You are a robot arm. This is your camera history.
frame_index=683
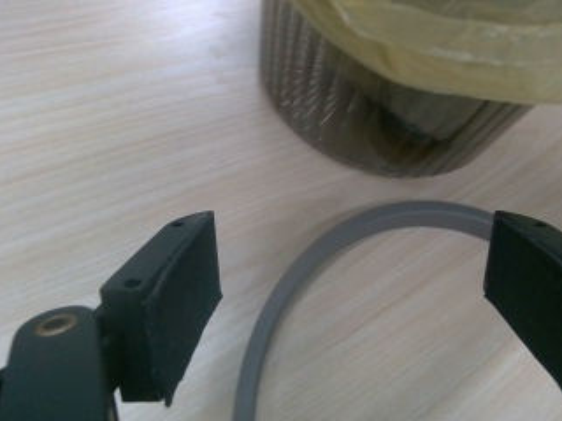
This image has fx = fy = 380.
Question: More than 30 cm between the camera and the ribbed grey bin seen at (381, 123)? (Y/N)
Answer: N.

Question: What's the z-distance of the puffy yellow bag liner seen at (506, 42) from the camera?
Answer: Estimated at 12 cm.

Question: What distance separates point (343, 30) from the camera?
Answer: Around 14 cm.

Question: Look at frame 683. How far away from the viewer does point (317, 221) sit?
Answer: Approximately 20 cm.

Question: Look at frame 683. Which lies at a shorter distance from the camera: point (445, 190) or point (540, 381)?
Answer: Closer: point (540, 381)

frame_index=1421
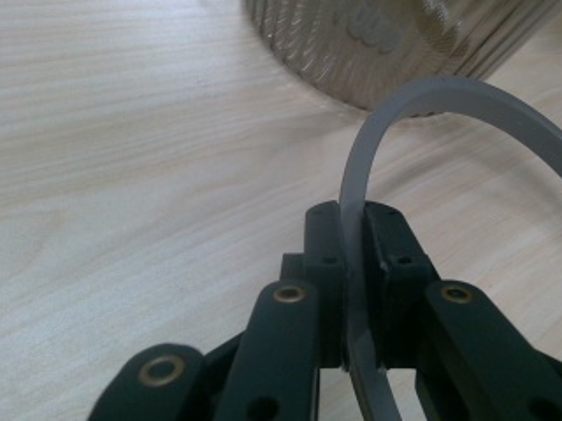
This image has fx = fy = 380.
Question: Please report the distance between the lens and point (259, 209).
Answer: 18 cm.

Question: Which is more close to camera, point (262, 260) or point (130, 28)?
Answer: Point (262, 260) sits closer.

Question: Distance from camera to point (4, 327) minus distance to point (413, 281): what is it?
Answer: Just about 6 cm.

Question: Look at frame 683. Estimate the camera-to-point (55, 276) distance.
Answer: Its depth is about 17 cm.

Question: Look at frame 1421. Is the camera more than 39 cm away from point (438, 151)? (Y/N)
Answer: N.

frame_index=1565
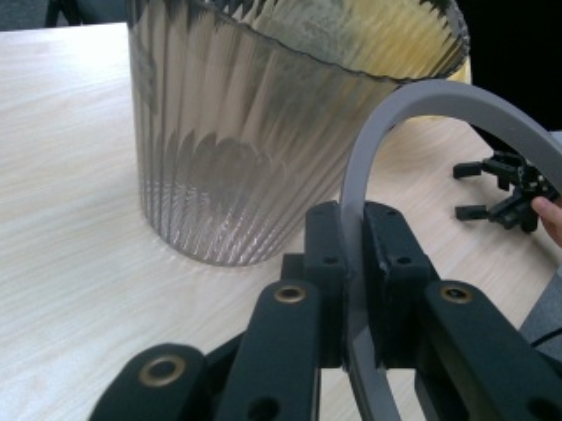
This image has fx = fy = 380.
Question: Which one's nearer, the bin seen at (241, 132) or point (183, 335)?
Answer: Going with the bin seen at (241, 132).

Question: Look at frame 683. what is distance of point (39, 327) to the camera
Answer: Looks like 7 cm.

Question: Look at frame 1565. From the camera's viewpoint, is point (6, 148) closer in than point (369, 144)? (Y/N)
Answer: N.

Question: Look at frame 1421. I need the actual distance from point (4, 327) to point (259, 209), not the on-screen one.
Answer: ~10 cm

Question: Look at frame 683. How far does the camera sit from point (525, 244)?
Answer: Looks like 8 cm.

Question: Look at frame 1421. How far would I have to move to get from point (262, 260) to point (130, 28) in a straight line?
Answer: Roughly 14 cm.

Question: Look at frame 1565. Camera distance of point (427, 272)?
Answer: Depth: 8 cm.

